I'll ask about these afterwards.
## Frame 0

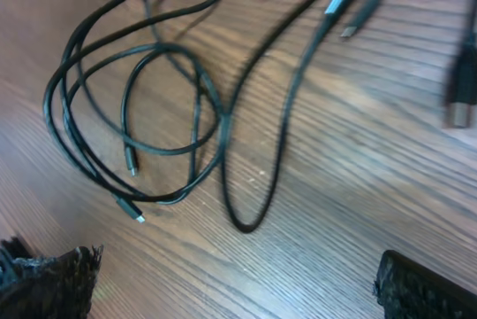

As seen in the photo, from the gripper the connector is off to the left.
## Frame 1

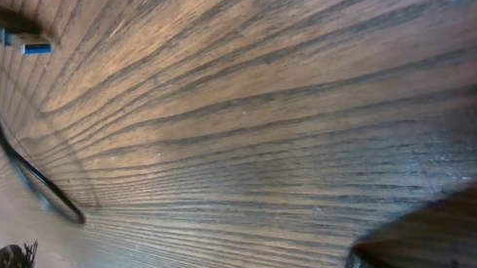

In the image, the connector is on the left.
